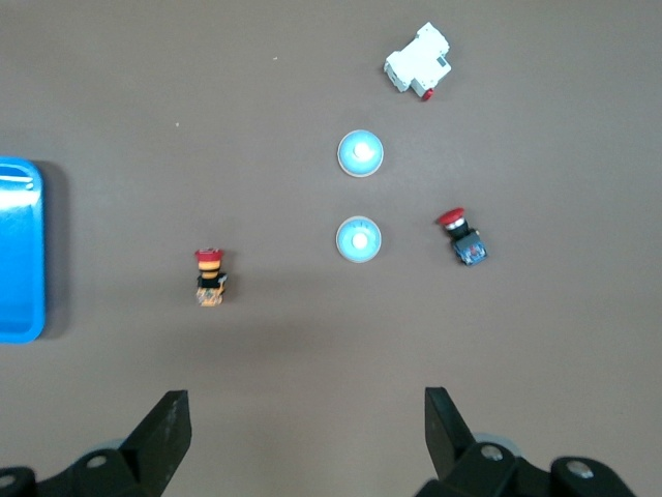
**Question:** Are the camera and pixel (80,83) less than 740 millimetres apart?
**Answer:** yep

**Question:** How far apart, point to point, are pixel (205,71) and pixel (570,285), in mm? A rough figure will do.
**Answer:** 611 millimetres

**Question:** I want to know how far pixel (629,445) is from the camera. Answer in mm. A rough figure will do.
**Answer:** 608 millimetres

